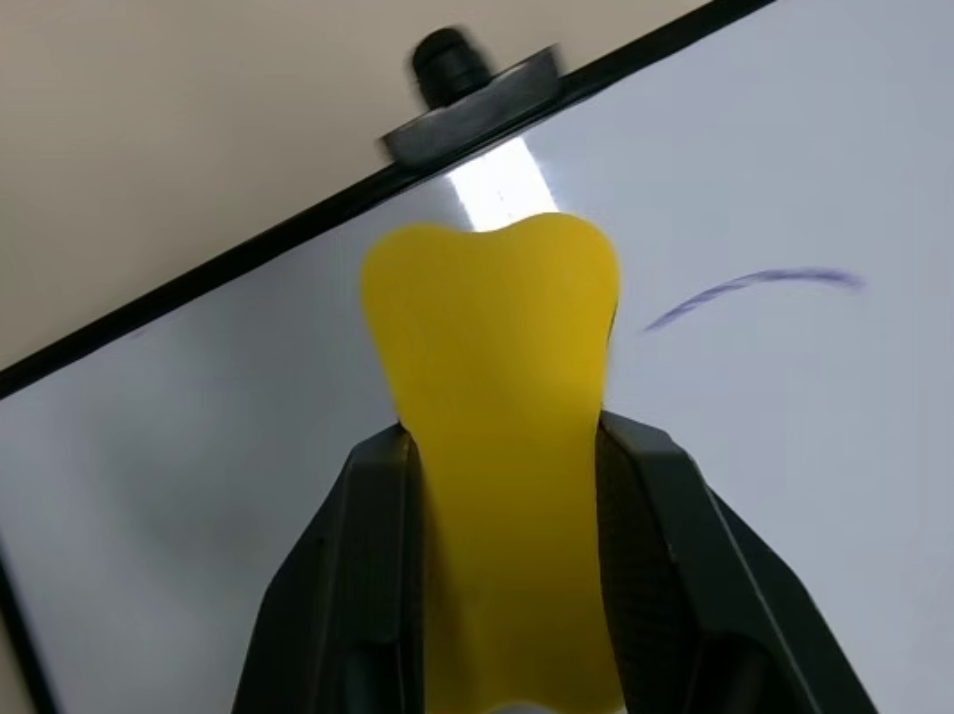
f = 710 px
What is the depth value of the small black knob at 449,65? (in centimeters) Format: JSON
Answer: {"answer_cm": 10.6}
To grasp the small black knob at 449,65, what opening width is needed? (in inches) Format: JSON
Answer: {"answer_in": 0.4}
